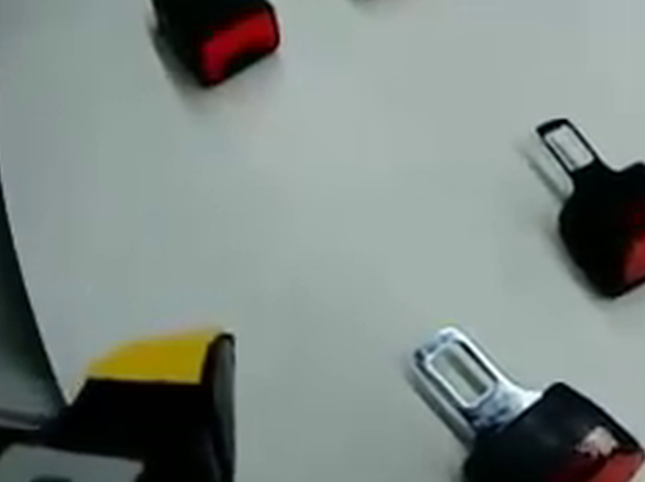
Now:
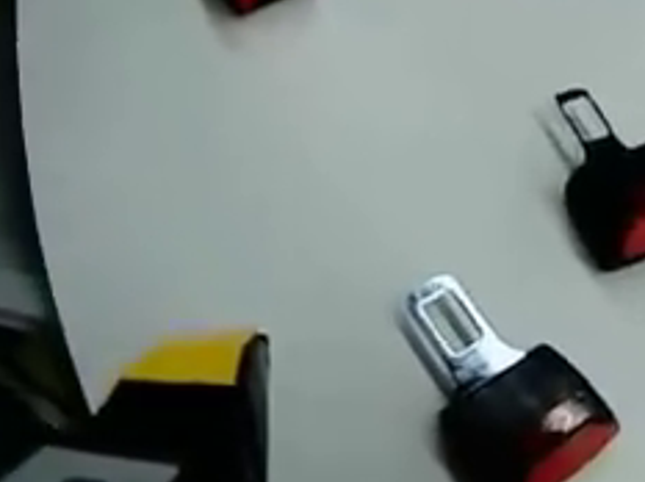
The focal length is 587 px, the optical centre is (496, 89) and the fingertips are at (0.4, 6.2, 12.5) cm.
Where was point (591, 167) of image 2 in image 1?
[580, 196]
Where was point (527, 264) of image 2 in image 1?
[529, 302]
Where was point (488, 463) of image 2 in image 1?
out of view
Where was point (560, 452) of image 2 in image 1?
out of view
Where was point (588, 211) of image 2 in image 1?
[583, 240]
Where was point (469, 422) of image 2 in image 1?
[493, 469]
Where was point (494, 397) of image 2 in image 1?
[515, 441]
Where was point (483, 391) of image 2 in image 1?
[503, 437]
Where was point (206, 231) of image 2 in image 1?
[203, 307]
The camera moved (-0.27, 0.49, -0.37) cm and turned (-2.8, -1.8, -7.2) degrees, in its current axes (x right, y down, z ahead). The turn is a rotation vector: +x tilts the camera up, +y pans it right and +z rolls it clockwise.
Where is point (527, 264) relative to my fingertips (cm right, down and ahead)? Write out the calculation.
Match in image 1: (529, 302)
Lens distortion: too large to triangulate
Depth ~ 23.5 cm
Right of the camera ~ 1.3 cm
Down from the camera ~ 7.2 cm
From the fingertips = (right, down, depth) - fingertips = (1.3, 7.2, 23.5) - (0.4, 6.2, 12.5) = (0.9, 1.0, 11.0) cm
Between the fingers? no
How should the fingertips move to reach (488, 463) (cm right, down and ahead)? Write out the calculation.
Match in image 1: out of view, so can't triangulate
Depth ~ 16.4 cm
Right of the camera ~ -0.3 cm
Down from the camera ~ 12.3 cm
From the fingertips = (right, down, depth) - fingertips = (-0.3, 12.3, 16.4) - (0.4, 6.2, 12.5) = (-0.7, 6.1, 3.9) cm
Between the fingers? no
